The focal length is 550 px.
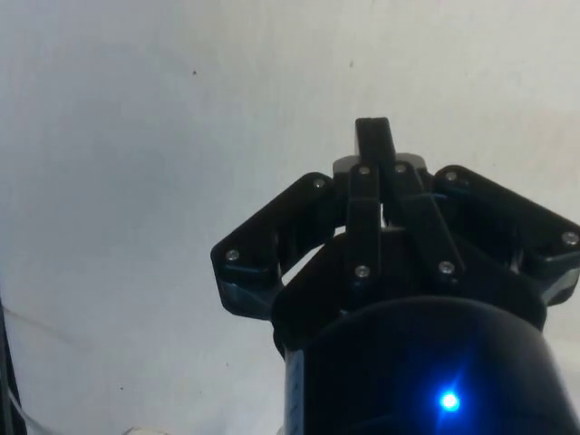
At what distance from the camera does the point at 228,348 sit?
60.7cm

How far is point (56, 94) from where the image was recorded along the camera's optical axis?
0.43 m

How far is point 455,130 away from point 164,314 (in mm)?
339

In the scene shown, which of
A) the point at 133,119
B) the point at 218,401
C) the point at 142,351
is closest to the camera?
the point at 133,119

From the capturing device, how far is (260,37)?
0.40m

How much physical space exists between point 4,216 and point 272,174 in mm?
244

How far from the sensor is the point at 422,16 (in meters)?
0.39

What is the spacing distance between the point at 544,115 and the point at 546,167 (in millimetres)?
50

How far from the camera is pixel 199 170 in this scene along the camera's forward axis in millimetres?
470

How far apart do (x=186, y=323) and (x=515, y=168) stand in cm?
35.5

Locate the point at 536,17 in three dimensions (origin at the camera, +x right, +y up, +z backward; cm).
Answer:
(17.5, 14.9, -39.5)

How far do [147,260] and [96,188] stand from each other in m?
0.09

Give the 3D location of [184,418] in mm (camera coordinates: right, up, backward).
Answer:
(-132, -236, -684)

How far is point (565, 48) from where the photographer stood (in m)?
0.41

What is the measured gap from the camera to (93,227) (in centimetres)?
50.5

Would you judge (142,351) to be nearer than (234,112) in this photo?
No

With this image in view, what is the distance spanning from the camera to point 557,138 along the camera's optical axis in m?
0.45

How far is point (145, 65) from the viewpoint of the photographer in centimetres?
41.5

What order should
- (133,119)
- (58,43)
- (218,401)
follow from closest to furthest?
(58,43), (133,119), (218,401)

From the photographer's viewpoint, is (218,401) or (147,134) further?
(218,401)

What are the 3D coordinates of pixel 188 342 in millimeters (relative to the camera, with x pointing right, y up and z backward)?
(-112, -125, -600)

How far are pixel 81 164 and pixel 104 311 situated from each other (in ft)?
0.57

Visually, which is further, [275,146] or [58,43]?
[275,146]
